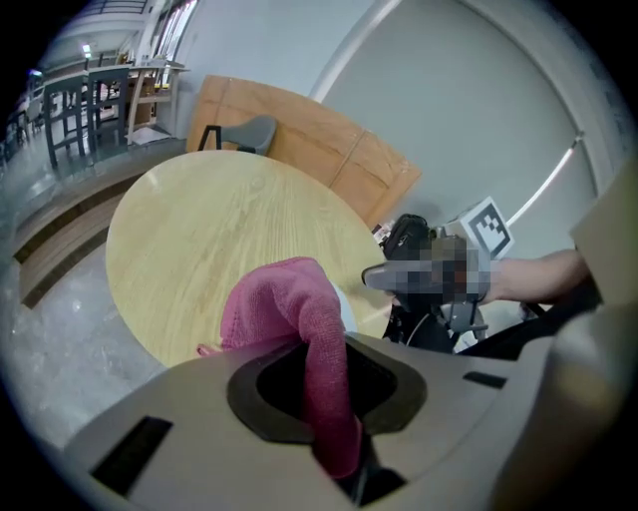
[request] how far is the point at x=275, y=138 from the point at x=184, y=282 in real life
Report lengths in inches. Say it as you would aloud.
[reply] Forty-six inches.
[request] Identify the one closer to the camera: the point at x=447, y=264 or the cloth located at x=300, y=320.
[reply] The cloth located at x=300, y=320.
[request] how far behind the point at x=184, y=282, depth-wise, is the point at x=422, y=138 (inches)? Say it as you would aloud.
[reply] Twenty-four inches.
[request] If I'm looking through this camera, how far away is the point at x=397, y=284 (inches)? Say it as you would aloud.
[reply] Six inches.
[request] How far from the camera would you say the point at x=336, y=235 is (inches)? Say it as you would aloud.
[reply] Fourteen inches.
